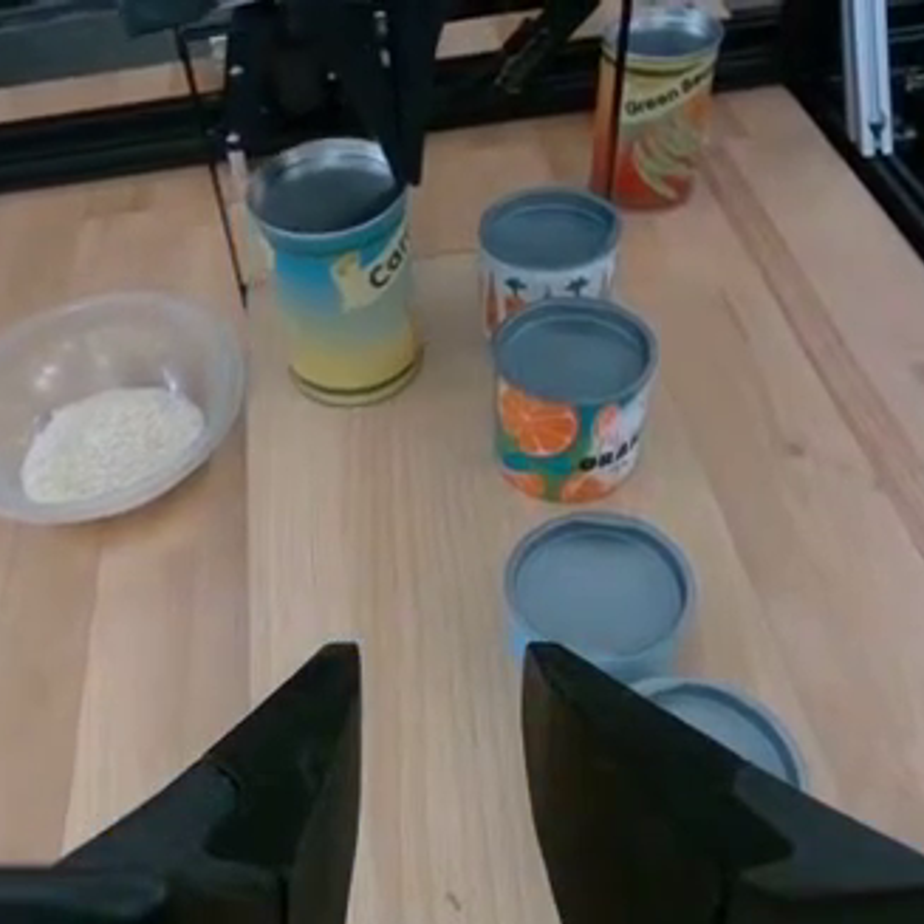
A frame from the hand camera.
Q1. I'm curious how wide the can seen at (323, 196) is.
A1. About 6.2 centimetres.

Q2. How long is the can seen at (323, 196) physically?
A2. About 11.8 centimetres.

